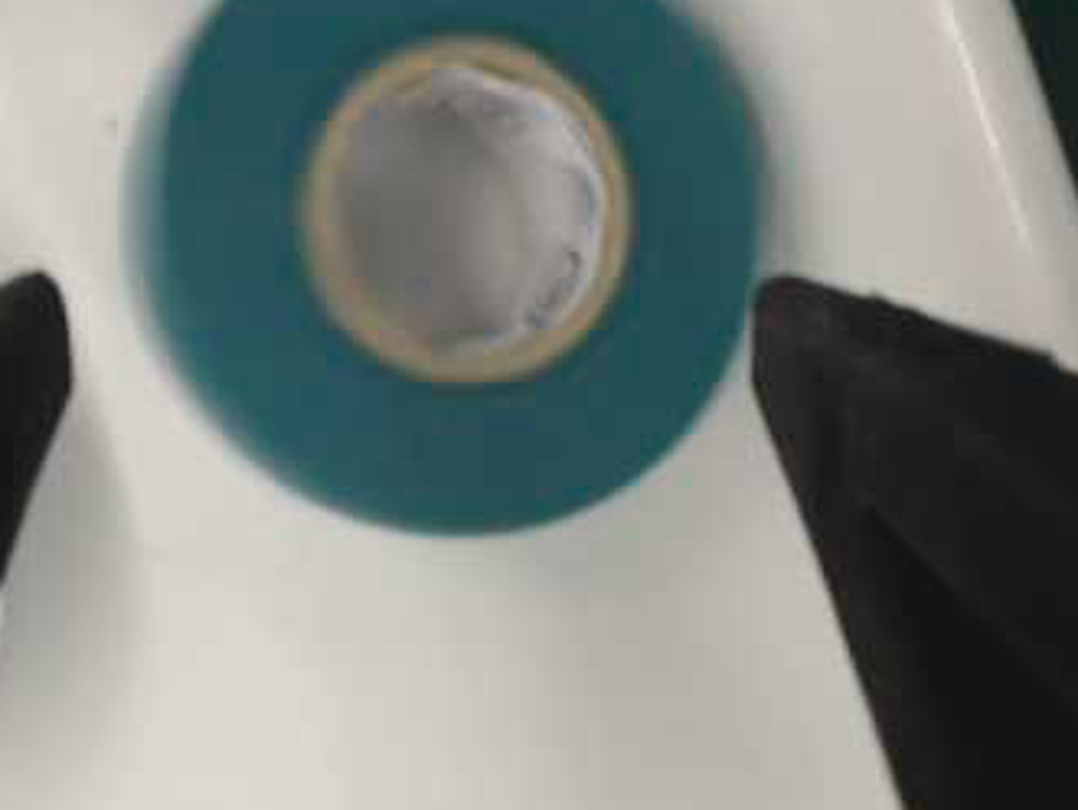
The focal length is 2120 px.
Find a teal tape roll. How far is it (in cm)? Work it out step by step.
Pixel: (452, 210)
Opposite edges: (212, 17), (686, 423)
Apparent size = sqrt((686 - 212)^2 + (423 - 17)^2) = 624 px
Physical size: about 7.0 cm
Depth = focal length * physical size / apparent size = 2120 * 7.0 / 624 = 23.8 cm
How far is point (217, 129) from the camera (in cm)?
23.4
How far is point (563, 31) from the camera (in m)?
0.245
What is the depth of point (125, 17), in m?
0.252
